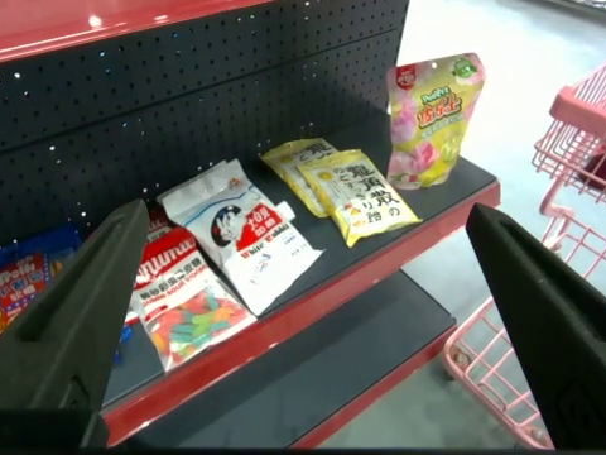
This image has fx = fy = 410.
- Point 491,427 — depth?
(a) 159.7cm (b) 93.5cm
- b
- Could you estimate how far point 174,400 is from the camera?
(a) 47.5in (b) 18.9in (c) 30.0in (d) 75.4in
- b
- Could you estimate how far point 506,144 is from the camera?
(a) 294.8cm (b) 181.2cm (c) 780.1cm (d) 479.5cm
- b
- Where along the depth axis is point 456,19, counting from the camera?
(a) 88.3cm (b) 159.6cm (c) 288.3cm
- c
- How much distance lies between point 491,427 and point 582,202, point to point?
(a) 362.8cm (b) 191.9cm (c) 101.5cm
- c
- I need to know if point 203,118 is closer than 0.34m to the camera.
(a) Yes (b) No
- b
